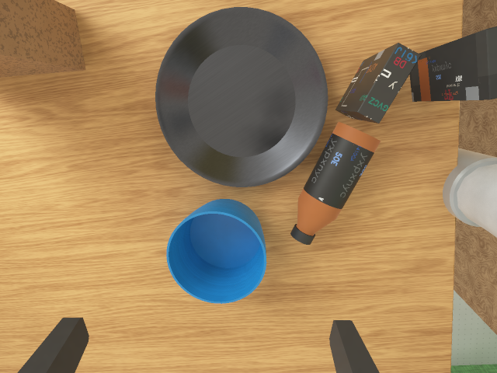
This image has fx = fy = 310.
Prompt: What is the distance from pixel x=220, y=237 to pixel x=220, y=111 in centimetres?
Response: 17cm

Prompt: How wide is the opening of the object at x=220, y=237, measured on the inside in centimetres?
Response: 12cm

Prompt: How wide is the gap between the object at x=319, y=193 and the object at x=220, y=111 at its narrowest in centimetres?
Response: 1cm

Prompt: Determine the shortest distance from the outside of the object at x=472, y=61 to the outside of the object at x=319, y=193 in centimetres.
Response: 6cm

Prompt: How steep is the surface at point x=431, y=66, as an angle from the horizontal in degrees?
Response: 90 degrees

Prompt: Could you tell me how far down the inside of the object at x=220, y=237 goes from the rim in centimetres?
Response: 7cm

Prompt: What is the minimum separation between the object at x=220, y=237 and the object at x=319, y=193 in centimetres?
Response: 4cm

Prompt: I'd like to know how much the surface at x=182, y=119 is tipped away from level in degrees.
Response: 22 degrees

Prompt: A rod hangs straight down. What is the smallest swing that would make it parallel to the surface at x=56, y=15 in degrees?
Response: 0 degrees

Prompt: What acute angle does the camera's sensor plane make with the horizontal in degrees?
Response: 16 degrees

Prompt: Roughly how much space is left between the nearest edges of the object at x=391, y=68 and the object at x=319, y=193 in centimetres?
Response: 1cm

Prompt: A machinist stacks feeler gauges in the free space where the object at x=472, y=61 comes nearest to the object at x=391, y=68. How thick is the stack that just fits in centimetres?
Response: 3cm

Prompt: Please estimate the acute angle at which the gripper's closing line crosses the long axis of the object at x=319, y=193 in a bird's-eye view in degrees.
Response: 67 degrees

